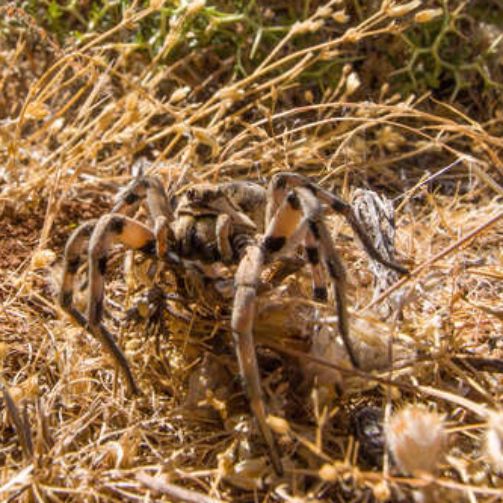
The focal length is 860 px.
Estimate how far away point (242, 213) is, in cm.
19.0
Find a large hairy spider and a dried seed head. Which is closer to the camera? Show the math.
Large hairy spider: pixel (225, 242), depth ≈ 18.1 cm
Dried seed head: pixel (416, 440), depth ≈ 13.7 cm
Depths: 13.7 < 18.1
Closer to the camera: dried seed head
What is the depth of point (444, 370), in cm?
18.7
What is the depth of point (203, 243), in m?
0.18
